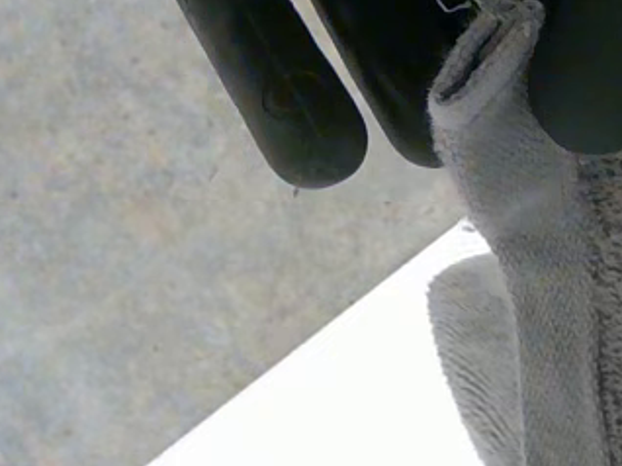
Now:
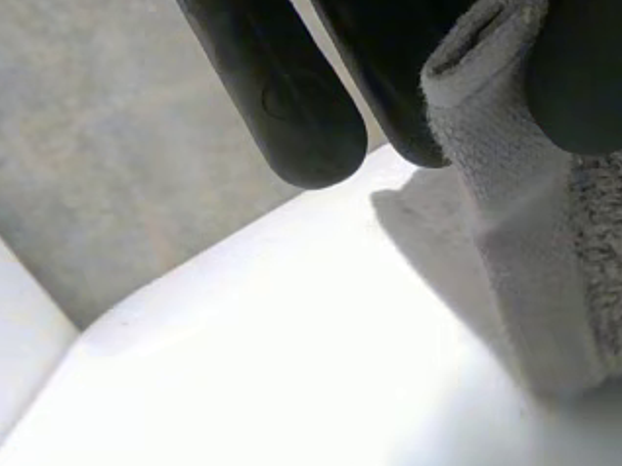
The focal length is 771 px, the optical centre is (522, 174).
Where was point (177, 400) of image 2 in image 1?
out of view
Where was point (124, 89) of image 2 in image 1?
[13, 334]
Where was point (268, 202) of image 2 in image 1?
[179, 427]
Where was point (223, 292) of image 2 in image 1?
out of view
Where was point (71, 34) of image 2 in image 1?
out of view
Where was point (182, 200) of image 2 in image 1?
[84, 441]
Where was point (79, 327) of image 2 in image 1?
out of view
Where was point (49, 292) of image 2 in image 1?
out of view
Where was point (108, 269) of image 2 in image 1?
out of view
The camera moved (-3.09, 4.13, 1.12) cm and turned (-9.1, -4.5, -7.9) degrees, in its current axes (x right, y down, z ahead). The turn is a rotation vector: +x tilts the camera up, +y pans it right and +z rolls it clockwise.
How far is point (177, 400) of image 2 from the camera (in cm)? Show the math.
Same point in image 1: out of view, so can't triangulate
Depth ≈ 36.5 cm
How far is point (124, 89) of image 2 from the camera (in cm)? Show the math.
Same point in image 1: (13, 334)
Lens distortion: too large to triangulate
Depth ≈ 57.7 cm
